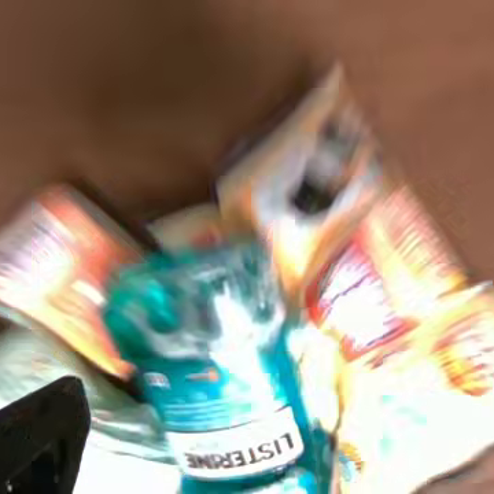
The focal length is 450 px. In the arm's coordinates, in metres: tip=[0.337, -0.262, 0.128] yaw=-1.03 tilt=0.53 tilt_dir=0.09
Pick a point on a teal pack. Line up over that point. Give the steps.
Teal pack: pixel (199, 323)
Spot straight below the gripper: (245, 339)
Error right in the picture ≈ -0.017 m
Error up in the picture ≈ 0.007 m
Picture right, in the arm's axes = (cos(yaw), sin(yaw)) = (cos(-1.03), sin(-1.03)) = (0.515, -0.857)
Picture up, in the arm's axes = (-sin(yaw), cos(yaw)) = (0.857, 0.515)
Move = error right · picture right + error up · picture up = -0.017 · (0.515, -0.857) + 0.007 · (0.857, 0.515) = (-0.003, 0.018) m
Goal = tip + move = (0.337, -0.262) + (-0.003, 0.018) = (0.334, -0.244) m
Length of the move = √((-0.003)² + 0.018²) = 0.018 m
Already lined up (within 0.02 m)? 0.018 < 0.02, so yes
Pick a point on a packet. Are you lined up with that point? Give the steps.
Packet: pixel (43, 266)
Spot straight below the gripper: (245, 339)
Error right in the picture ≈ -0.074 m
Error up in the picture ≈ 0.027 m
Picture right, in the arm's axes = (cos(yaw), sin(yaw)) = (cos(-1.03), sin(-1.03)) = (0.515, -0.857)
Picture up, in the arm's axes = (-sin(yaw), cos(yaw)) = (0.857, 0.515)
Move = error right · picture right + error up · picture up = -0.074 · (0.515, -0.857) + 0.027 · (0.857, 0.515) = (-0.015, 0.077) m
Goal = tip + move = (0.337, -0.262) + (-0.015, 0.077) = (0.322, -0.185) m
Length of the move = √((-0.015)² + 0.077²) = 0.078 m
Lined up (within 0.02 m)? 0.078 ≥ 0.02, so no
